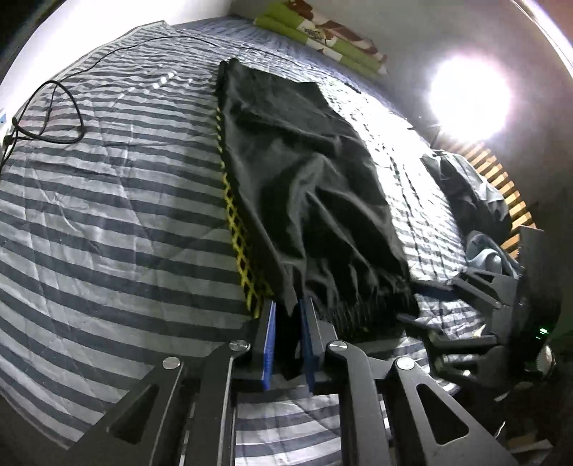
Give me the depth of the spot at (x=181, y=326). No need to be exact. Answer: Depth: 13 cm.
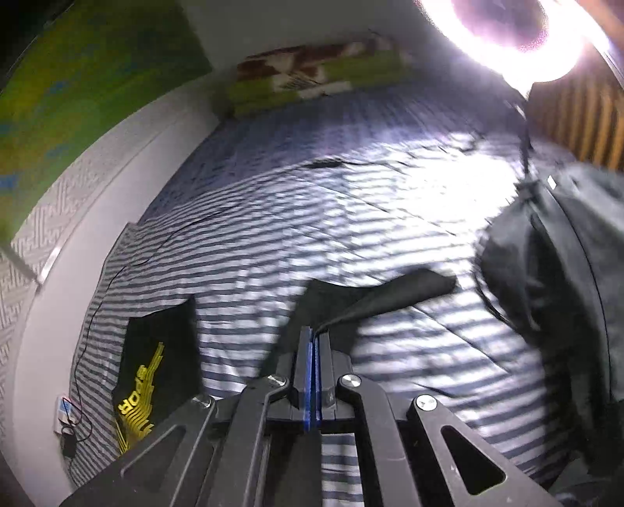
Give me the depth of the spot at (x=338, y=167). No need to be exact. Answer: Depth: 44 cm.
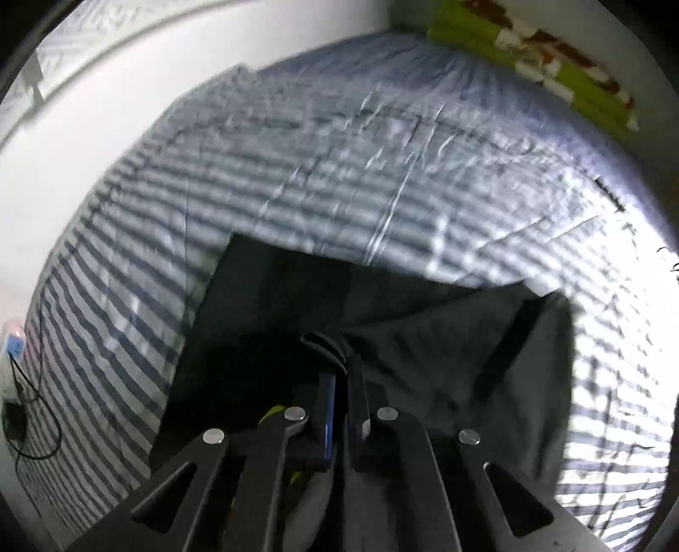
Give me the depth of the spot at (x=274, y=233). No need to be exact. Answer: Depth: 19 cm.
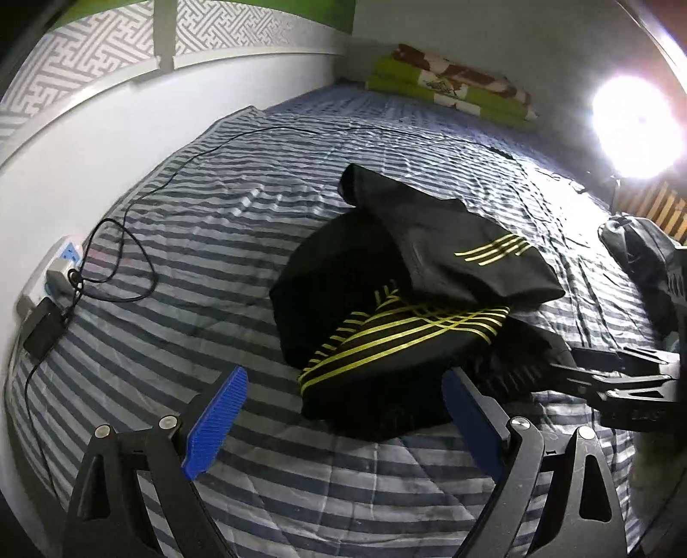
Give me the depth of the spot at (x=520, y=244). No need to be exact. Answer: Depth: 22 cm.
